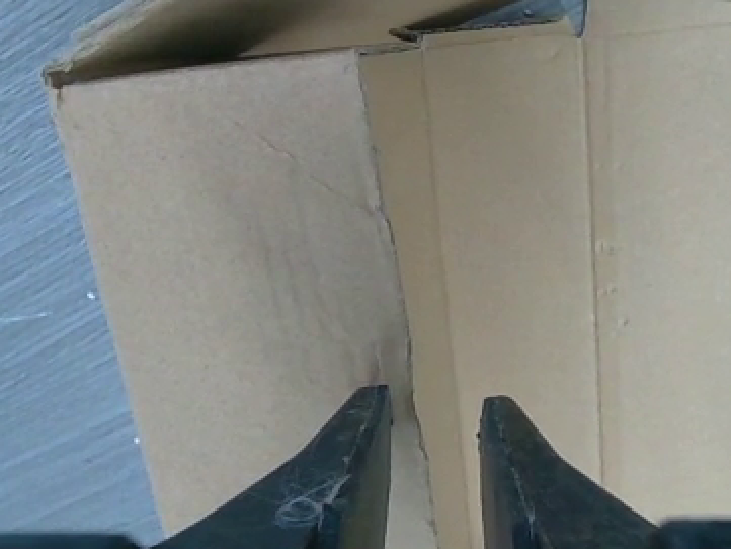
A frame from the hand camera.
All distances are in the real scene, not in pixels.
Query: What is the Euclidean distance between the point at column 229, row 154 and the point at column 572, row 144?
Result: About 18.9 cm apart.
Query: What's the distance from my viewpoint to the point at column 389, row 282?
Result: The depth is 14.1 cm.
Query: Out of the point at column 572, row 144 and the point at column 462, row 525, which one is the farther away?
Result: The point at column 462, row 525 lies farther out.
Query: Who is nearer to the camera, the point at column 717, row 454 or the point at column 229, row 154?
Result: The point at column 229, row 154 is nearer the lens.
